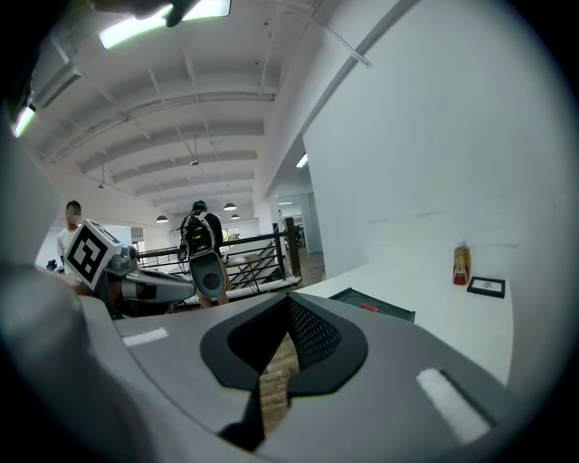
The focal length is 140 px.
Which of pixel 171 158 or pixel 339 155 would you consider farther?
pixel 171 158

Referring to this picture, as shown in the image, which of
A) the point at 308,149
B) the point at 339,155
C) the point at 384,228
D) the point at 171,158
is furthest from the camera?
the point at 171,158

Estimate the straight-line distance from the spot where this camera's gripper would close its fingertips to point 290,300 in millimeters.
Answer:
13

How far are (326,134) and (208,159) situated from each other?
3789 millimetres

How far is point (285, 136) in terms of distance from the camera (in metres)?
1.73

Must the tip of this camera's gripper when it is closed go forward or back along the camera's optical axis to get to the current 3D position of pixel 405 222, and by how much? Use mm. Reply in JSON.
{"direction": "forward", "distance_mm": 472}

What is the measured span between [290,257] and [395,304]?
2150mm

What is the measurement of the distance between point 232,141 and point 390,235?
3.91 meters

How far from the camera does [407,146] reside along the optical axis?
0.48 m

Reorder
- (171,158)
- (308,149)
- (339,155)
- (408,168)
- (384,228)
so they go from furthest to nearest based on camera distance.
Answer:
(171,158)
(308,149)
(339,155)
(384,228)
(408,168)

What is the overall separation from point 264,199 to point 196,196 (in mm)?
3246

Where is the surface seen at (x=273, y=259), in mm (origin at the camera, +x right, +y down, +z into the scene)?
(-411, 756, 3229)

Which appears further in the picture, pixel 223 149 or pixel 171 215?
pixel 171 215

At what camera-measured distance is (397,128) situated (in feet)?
1.64

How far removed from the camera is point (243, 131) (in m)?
2.75

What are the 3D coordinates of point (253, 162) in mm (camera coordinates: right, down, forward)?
(-1242, -2206, 4255)

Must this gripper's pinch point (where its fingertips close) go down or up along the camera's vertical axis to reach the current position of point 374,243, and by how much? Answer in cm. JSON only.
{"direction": "down", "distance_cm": 4.9}

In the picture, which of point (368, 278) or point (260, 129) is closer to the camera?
point (368, 278)

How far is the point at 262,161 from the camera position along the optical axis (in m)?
3.31

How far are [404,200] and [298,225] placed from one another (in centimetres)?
443.0

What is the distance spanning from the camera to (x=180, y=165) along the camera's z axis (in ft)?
10.17

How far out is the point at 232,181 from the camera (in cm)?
484.1

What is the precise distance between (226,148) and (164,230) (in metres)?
4.42

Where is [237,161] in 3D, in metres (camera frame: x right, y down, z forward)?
(-1.704, -2.129, 3.963)

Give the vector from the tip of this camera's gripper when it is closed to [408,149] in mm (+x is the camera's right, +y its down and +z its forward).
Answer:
(577, -432, 378)

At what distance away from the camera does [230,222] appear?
5266 mm

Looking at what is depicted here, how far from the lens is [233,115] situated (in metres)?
2.28
